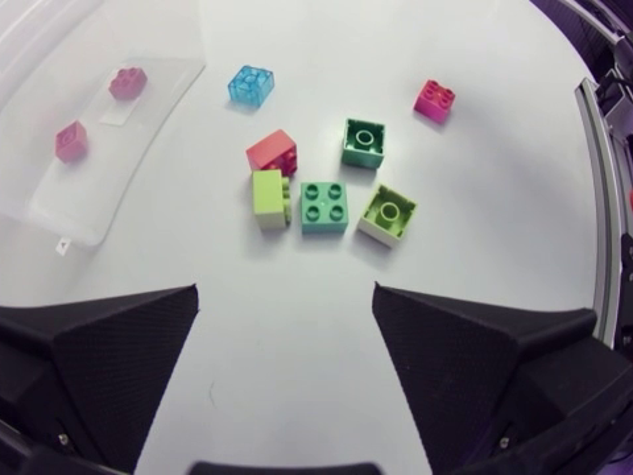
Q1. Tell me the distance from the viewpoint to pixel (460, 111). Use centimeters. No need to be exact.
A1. 26 centimeters

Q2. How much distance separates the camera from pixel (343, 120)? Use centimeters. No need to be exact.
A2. 25 centimeters

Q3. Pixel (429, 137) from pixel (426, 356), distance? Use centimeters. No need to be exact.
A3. 22 centimeters

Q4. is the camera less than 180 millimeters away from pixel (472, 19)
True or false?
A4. false

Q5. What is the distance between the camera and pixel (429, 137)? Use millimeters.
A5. 249 millimeters

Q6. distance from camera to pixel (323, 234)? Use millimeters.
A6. 217 millimeters

